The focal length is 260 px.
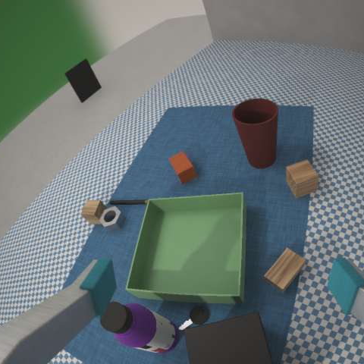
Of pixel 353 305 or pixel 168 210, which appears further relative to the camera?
pixel 168 210

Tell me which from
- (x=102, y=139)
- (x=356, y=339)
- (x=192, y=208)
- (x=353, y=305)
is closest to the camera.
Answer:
(x=353, y=305)

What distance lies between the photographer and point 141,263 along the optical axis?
1.200ft

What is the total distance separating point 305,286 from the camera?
28.3 centimetres

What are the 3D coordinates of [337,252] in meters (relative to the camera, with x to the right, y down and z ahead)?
(0.204, 0.095, 0.294)

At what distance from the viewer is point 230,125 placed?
53.4 centimetres

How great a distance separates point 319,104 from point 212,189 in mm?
309

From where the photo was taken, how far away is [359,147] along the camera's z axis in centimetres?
38.6

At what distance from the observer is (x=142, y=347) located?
23.7 centimetres

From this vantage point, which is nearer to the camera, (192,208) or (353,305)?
(353,305)

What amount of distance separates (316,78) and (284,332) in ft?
1.903

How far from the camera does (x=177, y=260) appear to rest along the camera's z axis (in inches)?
14.38

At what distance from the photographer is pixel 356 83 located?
50.5 centimetres

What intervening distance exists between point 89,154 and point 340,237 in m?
0.583

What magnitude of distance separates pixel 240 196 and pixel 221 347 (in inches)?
8.67

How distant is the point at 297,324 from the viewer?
0.257m

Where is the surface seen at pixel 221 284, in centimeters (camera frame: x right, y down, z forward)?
(5.0, 13.4, 32.2)
